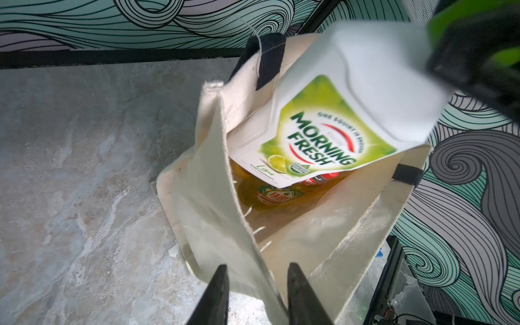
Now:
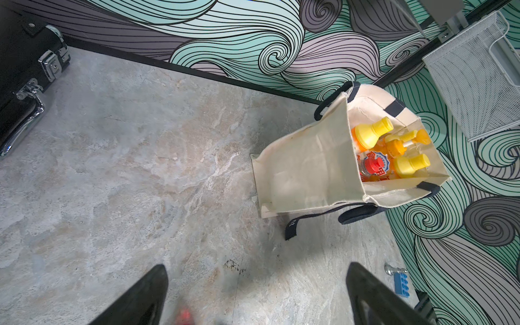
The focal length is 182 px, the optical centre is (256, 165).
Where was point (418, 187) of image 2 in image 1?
[394, 178]
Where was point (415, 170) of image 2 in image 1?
hidden
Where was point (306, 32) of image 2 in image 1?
out of view
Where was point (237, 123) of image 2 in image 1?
[111, 138]
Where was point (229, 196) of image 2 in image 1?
[126, 273]
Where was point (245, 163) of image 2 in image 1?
[144, 201]
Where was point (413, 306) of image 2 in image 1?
[386, 258]
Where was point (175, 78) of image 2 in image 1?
out of view
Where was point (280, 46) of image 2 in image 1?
out of view
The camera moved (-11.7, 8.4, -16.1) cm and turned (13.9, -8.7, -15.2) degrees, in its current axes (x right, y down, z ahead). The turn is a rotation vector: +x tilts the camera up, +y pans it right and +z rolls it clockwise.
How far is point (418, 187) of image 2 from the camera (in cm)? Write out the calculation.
In image 1: (394, 178)
Lens distortion: small
With the camera's turn undone = (394, 178) rotated by (-13.9, 8.7, 15.2) degrees = (441, 279)
Shift in y = 279 - 187 = 92 px
Pixels from centre = 279 - 165 = 114 px
Depth = (focal length * move down - pixels from centre * move ahead) / shift = (182 * 8.4 - 114 * (-16.1)) / 92 = (1528.8 - (-1835.4)) / 92 = 3364.2 / 92 = 36.6 cm
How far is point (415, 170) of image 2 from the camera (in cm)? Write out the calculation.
In image 1: hidden, so can't triangulate
Depth by eye ≈ 40.8 cm
